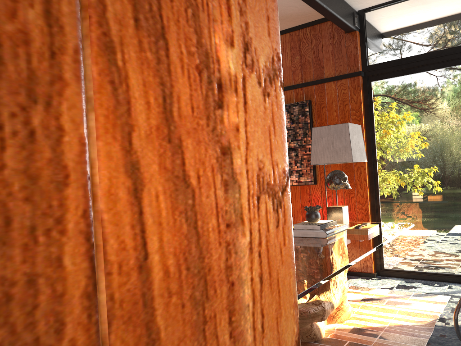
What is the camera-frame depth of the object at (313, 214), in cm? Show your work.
Edge pixels: (312, 206), (312, 222)
Physical size across the view ≈ 11.0 cm
Apparent size = 222 - 206 = 16 px
Focal length ≈ 400 px
Distance from the camera = focal length · physical size / apparent size = 400 · 11.0 / 16 = 275.0 cm
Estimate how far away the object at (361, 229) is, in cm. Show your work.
Edge pixels: (346, 229), (379, 229)
Physical size across the view ≈ 21.1 cm
Apparent size = 379 - 346 = 33 px
Distance from the camera = focal length · physical size / apparent size = 400 · 21.1 / 33 = 255.8 cm
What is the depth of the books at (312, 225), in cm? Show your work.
Edge pixels: (293, 227), (336, 223)
Physical size across the view ≈ 29.2 cm
Apparent size = √((336 - 293)² + (227 - 223)²) = 43 px
Distance from the camera = focal length · physical size / apparent size = 400 · 29.2 / 43 = 271.6 cm
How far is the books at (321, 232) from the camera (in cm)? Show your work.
Edge pixels: (293, 234), (347, 228)
Physical size across the view ≈ 36.1 cm
Apparent size = √((347 - 293)² + (234 - 228)²) = 54 px
Distance from the camera = focal length · physical size / apparent size = 400 · 36.1 / 54 = 267.4 cm
